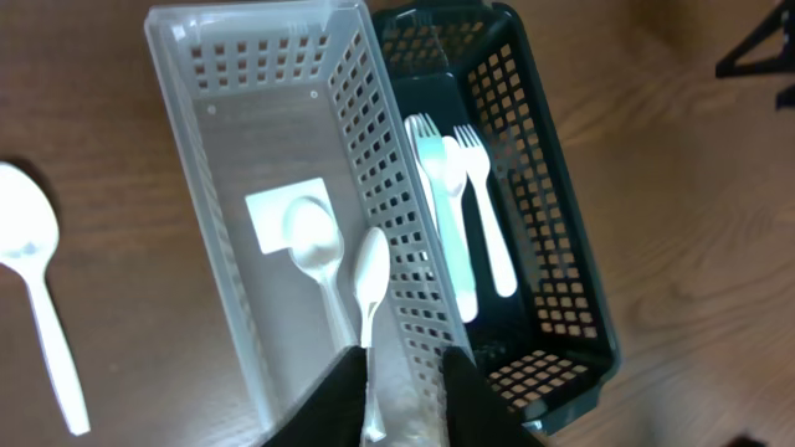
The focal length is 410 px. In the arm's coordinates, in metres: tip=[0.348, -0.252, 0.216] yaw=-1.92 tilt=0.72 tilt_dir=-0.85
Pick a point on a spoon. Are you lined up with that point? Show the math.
Spoon: at (29, 224)
Where the gripper would land if lowered straight down: (281, 313)
Offset right in the image ≈ -0.154 m
Offset up in the image ≈ 0.056 m
Image right, in the arm's axes = (cos(yaw), sin(yaw)) = (cos(-1.92), sin(-1.92)) = (-0.342, -0.940)
Image up, in the arm's axes = (-sin(yaw), cos(yaw)) = (0.940, -0.342)
Move = offset right * image right + offset up * image up = -0.154 * (-0.342, -0.940) + 0.056 * (0.940, -0.342) = (0.105, 0.126) m
New position = tip + move = (0.348, -0.252) + (0.105, 0.126) = (0.453, -0.126) m
Distance to move = sqrt(0.105^2 + 0.126^2) = 0.164 m
Lined up (within 0.02 m)? 0.164 >= 0.02, so no
